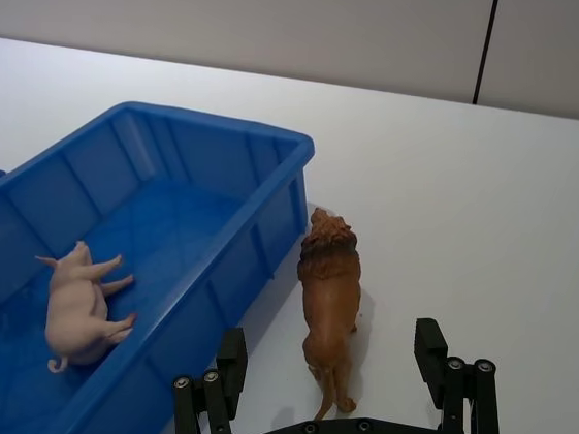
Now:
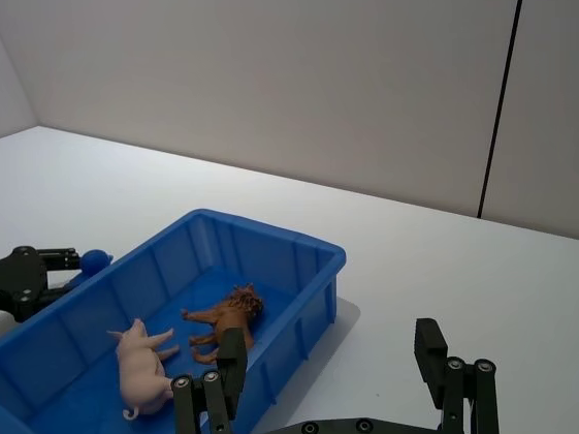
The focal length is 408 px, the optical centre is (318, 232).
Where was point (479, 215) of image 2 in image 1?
[475, 100]
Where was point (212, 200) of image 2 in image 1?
[153, 103]
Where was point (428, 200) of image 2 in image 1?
[412, 87]
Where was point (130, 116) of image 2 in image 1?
[43, 5]
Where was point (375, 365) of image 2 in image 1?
hidden
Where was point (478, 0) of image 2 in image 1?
out of view
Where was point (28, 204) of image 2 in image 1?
out of view
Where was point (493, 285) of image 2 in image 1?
[493, 178]
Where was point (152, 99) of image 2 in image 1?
out of view
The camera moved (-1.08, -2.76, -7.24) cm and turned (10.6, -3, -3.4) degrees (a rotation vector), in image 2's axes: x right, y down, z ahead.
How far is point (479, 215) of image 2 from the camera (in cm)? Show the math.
In image 1: (475, 100)
Lens distortion: small
Corrected for the turn = (475, 100) rotated by (-10.6, 3, 3.4) degrees = (499, 187)
Parallax in y = 187 - 215 = -28 px
Pixels from centre = 187 - 232 = -45 px
Depth = (focal length * move down - pixels from centre * move ahead) / parallax = (408 * (-2.76) - (-45) * (-7.24)) / (-28) = (-1126.08 - 325.8) / (-28) = -1451.88 / (-28) = 51.9 cm
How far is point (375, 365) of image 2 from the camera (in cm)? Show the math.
In image 1: hidden, so can't triangulate
Estimated depth: about 34.2 cm
